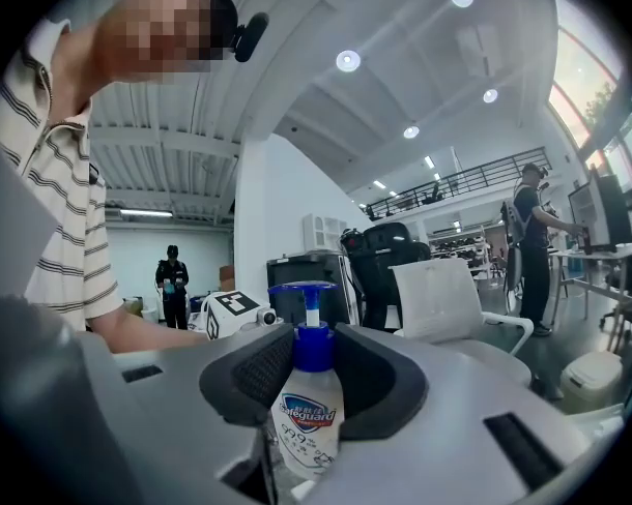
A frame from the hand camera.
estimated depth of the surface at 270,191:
2383 millimetres
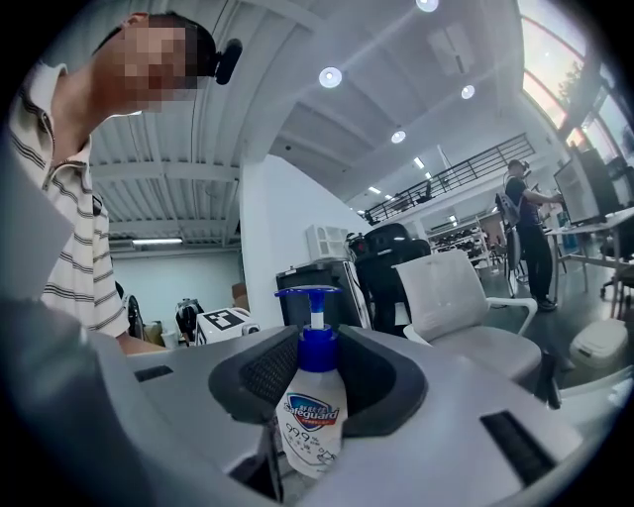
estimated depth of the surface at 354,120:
3962 millimetres
